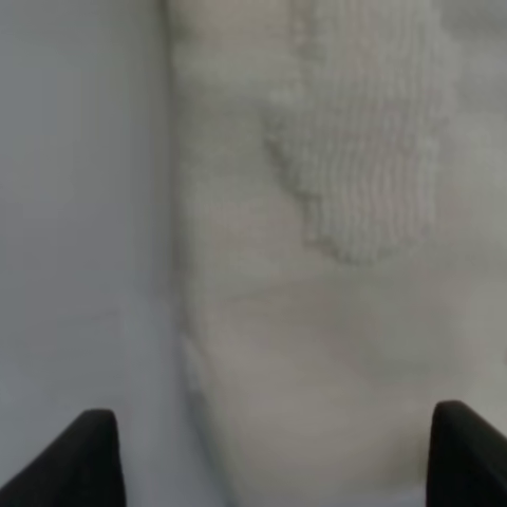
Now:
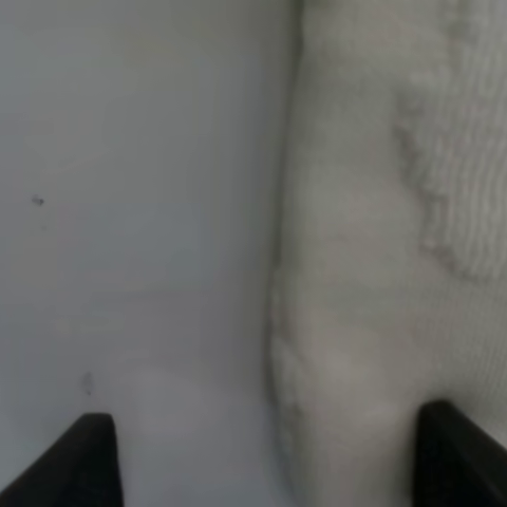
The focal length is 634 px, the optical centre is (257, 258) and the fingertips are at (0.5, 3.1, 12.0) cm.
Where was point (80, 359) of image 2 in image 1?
[44, 371]
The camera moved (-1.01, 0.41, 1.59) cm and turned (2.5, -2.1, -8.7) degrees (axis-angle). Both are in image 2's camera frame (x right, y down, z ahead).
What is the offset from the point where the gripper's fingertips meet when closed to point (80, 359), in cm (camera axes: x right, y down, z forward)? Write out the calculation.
In image 1: (44, 371)
Lens distortion: small
Without the rotation = (44, 371) rotated by (-2.5, 2.1, 8.7) degrees = (51, 366)
Disparity in x = 51 - 80 = -29 px
Pixels from centre = 51 - 257 = -206 px
Depth = (focal length * move right - pixels from centre * move ahead) / disparity = (634 * (-1.01) - (-206) * 1.59) / (-29) = (-640.34 - (-327.54)) / (-29) = -312.8 / (-29) = 10.8 cm
Right of the camera = (x - centre x) * depth / focal length = (80 - 257) * 10.8 / 634 = -3.0 cm
Down from the camera = (y - centre y) * depth / focal length = (359 - 258) * 10.8 / 634 = 1.7 cm
Offset = (right, down, depth) - fingertips = (-3.0, 1.7, 10.8) - (0.5, 3.1, 12.0) = (-3.5, -1.4, -1.2) cm
Between the fingers? maybe
